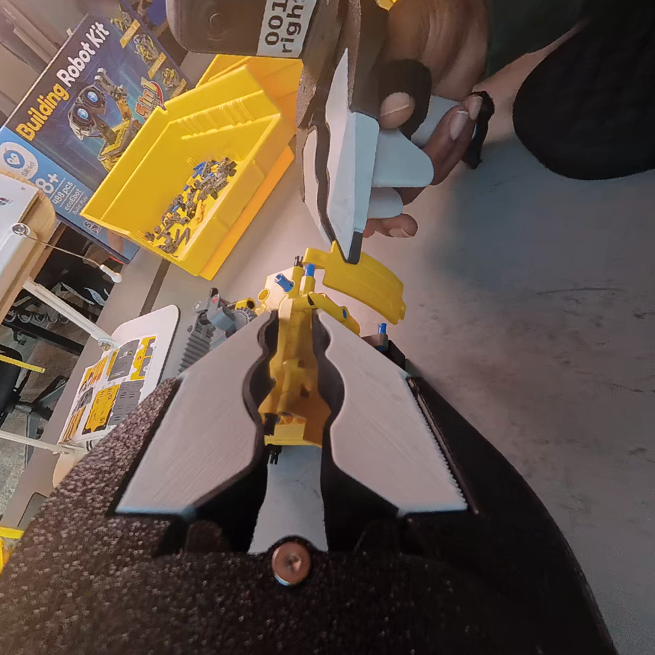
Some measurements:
1. I'd like the distance from the camera to the spot at (67, 343). Give it in cm.
171.3 centimetres
2. I'd like the distance from the camera to the spot at (155, 345). Give it in cm.
39.4 centimetres
3. I'd like the distance from the camera to the spot at (261, 601). Give it in cm.
4.5 centimetres
4. I'd like the distance from the camera to the spot at (401, 406). Give it in cm.
8.8 centimetres
5. I'd like the distance from the camera to the spot at (579, 161). Give it in cm.
21.5 centimetres
6. I'd like the distance from the camera to the spot at (46, 8). Give it in cm.
49.2 centimetres
